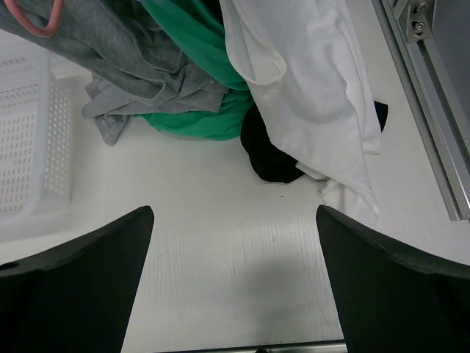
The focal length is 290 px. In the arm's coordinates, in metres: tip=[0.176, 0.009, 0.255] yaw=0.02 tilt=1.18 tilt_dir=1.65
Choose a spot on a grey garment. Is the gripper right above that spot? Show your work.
Grey garment: pixel (113, 38)
Spot straight below the gripper: (264, 245)
Error right in the image: about -0.142 m
Error up in the image: about 0.205 m
Image right, in the arm's axes = (cos(yaw), sin(yaw)) = (cos(0.02), sin(0.02)) = (1.000, 0.020)
Image up, in the arm's axes = (-sin(yaw), cos(yaw)) = (-0.020, 1.000)
Move = error right * image right + error up * image up = -0.142 * (1.000, 0.020) + 0.205 * (-0.020, 1.000) = (-0.146, 0.202) m
Goal = tip + move = (0.176, 0.009) + (-0.146, 0.202) = (0.030, 0.211) m
Distance to move = sqrt((-0.146)^2 + 0.202^2) = 0.249 m
Lined up (within 0.02 m)? 0.249 >= 0.02, so no
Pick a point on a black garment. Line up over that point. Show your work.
Black garment: pixel (273, 165)
Spot straight below the gripper: (264, 245)
Error right in the image: about 0.018 m
Error up in the image: about 0.094 m
Image right, in the arm's axes = (cos(yaw), sin(yaw)) = (cos(0.02), sin(0.02)) = (1.000, 0.020)
Image up, in the arm's axes = (-sin(yaw), cos(yaw)) = (-0.020, 1.000)
Move = error right * image right + error up * image up = 0.018 * (1.000, 0.020) + 0.094 * (-0.020, 1.000) = (0.016, 0.094) m
Goal = tip + move = (0.176, 0.009) + (0.016, 0.094) = (0.192, 0.103) m
Distance to move = sqrt(0.016^2 + 0.094^2) = 0.095 m
Lined up before moving (within 0.02 m)? 0.095 >= 0.02, so no
